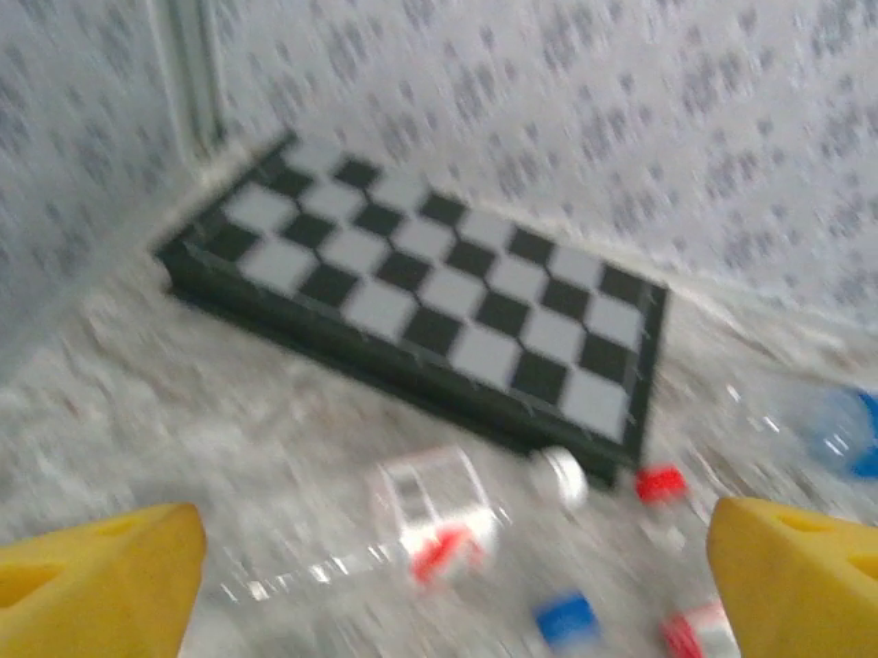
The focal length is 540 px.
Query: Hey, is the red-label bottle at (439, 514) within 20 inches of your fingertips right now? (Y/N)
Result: Y
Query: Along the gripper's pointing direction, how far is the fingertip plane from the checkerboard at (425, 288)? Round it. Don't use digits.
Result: twelve inches
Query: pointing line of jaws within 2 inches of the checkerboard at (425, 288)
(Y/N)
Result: N
